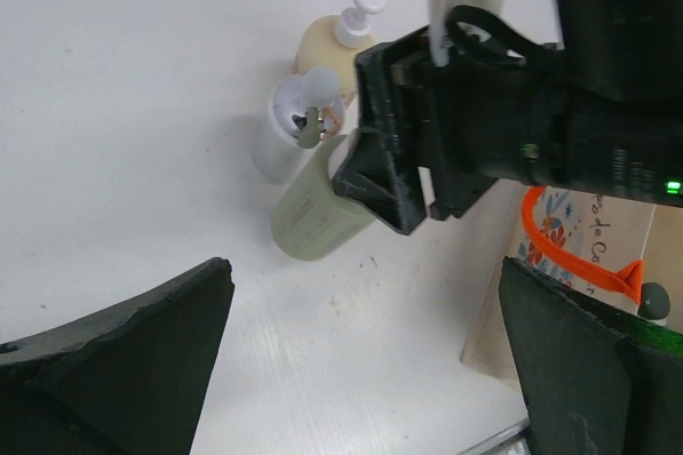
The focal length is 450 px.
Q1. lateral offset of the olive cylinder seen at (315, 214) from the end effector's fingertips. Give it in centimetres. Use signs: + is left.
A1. 4.0

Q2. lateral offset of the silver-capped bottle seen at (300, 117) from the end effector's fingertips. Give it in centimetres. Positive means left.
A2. 6.0

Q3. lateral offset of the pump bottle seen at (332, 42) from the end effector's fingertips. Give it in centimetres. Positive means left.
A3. 3.6

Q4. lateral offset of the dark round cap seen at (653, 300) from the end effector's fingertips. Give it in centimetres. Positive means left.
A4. -26.9

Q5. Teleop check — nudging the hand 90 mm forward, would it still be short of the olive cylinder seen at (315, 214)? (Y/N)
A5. Y.

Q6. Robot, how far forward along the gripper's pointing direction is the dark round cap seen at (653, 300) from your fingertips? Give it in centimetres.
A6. 12.6

